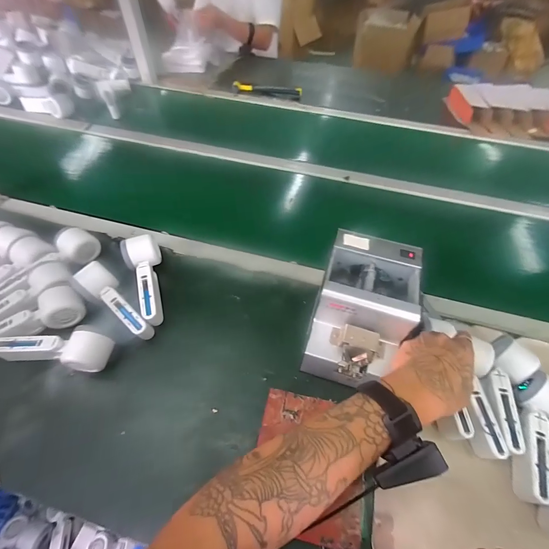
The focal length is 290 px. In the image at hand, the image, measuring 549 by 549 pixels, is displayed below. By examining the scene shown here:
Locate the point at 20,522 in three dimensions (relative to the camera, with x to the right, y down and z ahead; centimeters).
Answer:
(-63.5, 61.8, 72.2)

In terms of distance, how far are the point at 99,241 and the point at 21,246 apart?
0.12 meters

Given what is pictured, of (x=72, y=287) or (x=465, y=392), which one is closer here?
(x=465, y=392)

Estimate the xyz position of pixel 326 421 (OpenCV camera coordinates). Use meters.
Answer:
(0.052, 0.147, 0.291)

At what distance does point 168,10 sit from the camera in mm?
1140

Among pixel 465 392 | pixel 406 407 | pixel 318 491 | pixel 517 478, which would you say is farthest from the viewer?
pixel 517 478

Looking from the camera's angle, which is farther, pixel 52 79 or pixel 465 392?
pixel 52 79

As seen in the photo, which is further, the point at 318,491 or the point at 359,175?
the point at 359,175

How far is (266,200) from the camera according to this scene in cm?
155.6

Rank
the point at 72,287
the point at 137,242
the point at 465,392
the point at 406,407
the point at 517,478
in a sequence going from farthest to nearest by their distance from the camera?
the point at 137,242, the point at 72,287, the point at 517,478, the point at 465,392, the point at 406,407

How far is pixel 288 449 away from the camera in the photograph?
0.893ft

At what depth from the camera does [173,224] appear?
1413mm

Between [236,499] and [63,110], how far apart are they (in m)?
1.08

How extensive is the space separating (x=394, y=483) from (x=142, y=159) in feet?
4.53

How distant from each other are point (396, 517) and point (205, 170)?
1418mm

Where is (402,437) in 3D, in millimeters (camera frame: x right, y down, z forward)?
(125, 160, 283)

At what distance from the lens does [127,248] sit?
0.50 m

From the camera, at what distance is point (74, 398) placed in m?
0.44

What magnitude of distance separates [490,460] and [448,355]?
18.4cm

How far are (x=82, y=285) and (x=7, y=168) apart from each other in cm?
84.4

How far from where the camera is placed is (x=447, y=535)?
34.1 centimetres

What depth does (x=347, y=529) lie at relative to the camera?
313 mm

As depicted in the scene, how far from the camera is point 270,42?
1339 mm
